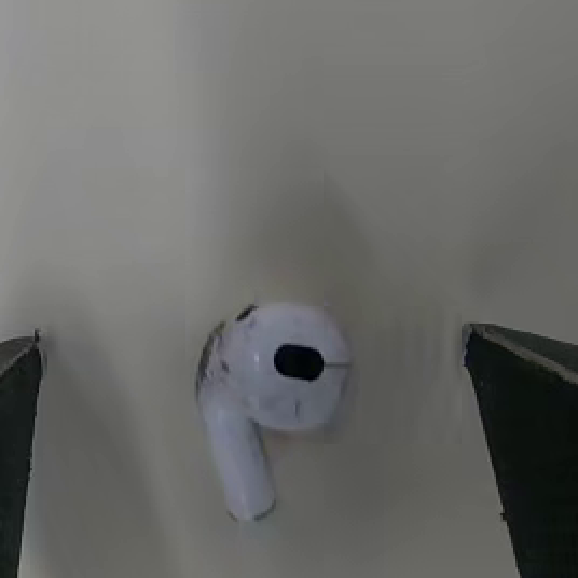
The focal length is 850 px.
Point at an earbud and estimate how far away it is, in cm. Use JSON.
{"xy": [268, 378], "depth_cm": 9.8}
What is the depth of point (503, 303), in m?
0.102
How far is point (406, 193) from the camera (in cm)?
9.7
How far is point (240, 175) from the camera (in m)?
0.096
